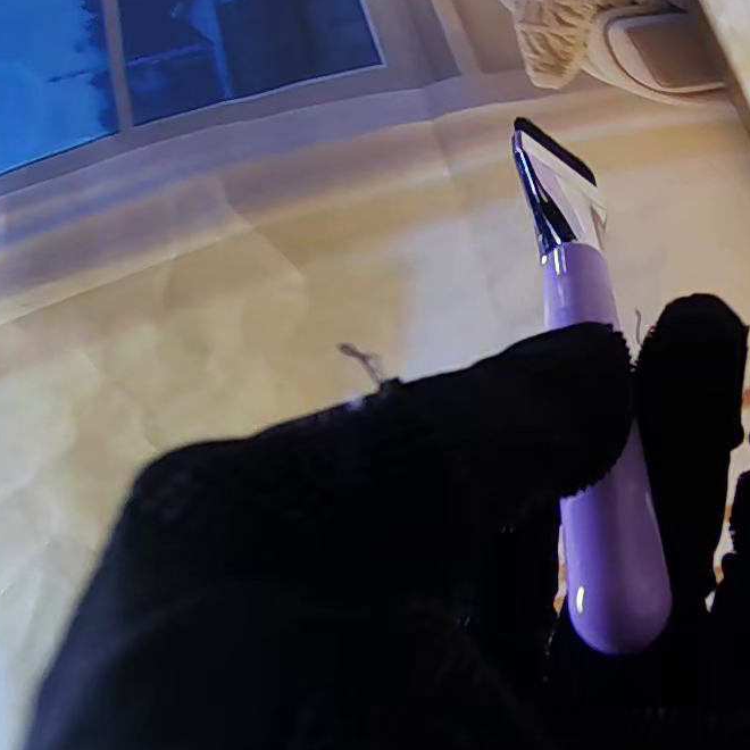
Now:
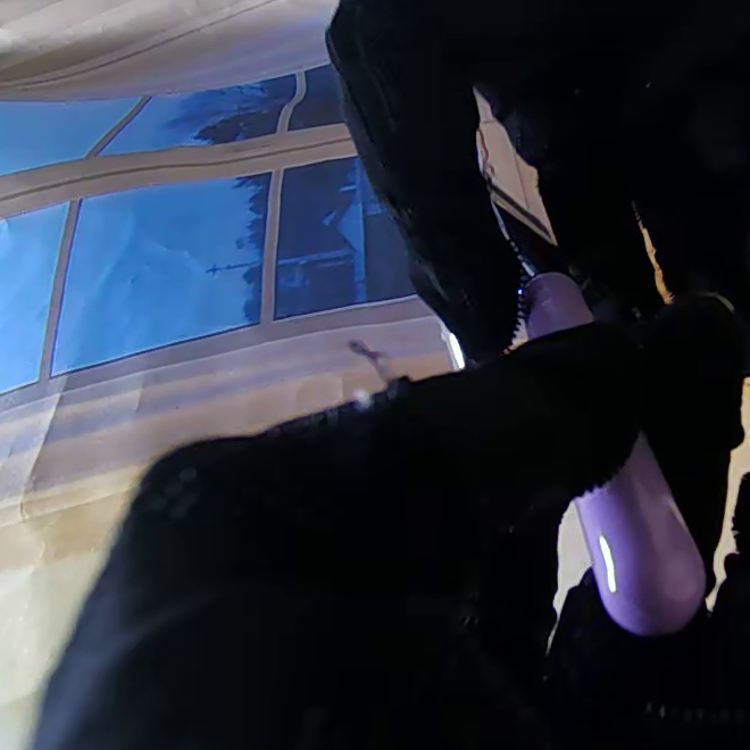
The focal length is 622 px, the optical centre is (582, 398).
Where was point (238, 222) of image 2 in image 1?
[71, 23]
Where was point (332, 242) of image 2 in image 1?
[184, 36]
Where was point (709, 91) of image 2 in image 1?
out of view
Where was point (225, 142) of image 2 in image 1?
out of view
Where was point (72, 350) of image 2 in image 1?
out of view
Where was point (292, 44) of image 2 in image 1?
out of view
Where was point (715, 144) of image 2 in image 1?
out of view
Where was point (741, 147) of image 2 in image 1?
out of view
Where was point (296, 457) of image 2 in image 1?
on the gripper
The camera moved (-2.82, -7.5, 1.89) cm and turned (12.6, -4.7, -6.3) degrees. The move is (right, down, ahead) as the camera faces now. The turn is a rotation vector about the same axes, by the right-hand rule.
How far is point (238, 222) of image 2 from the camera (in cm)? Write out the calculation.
Same point in image 1: (71, 23)
Lens distortion: too large to triangulate
Depth by eye ≈ 67.0 cm
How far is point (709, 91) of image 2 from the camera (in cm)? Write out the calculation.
Same point in image 1: out of view, so can't triangulate
Depth by eye ≈ 13.4 cm
